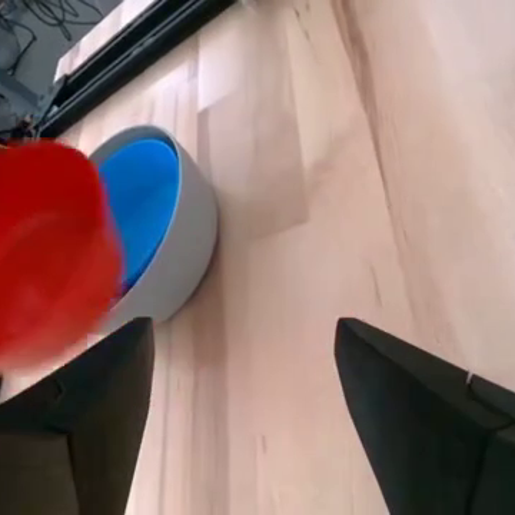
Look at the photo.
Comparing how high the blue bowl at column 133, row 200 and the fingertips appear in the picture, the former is higher.
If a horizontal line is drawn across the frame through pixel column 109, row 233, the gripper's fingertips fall below it.
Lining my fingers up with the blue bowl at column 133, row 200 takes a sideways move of 68 mm to the left.
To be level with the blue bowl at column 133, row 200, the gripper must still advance 268 mm.
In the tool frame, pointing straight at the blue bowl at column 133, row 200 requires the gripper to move down.
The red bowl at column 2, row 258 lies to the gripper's left.
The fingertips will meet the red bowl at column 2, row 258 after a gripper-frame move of 122 mm to the left, 29 mm down and 142 mm forward.
